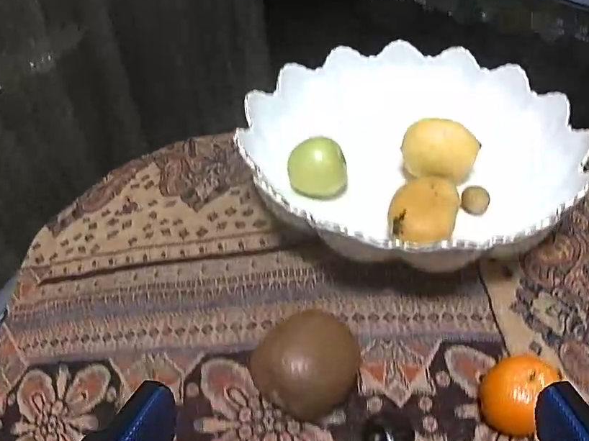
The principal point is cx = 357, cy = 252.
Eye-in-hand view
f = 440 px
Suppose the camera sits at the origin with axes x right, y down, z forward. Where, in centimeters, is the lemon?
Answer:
[6.6, -8.6, 33.3]
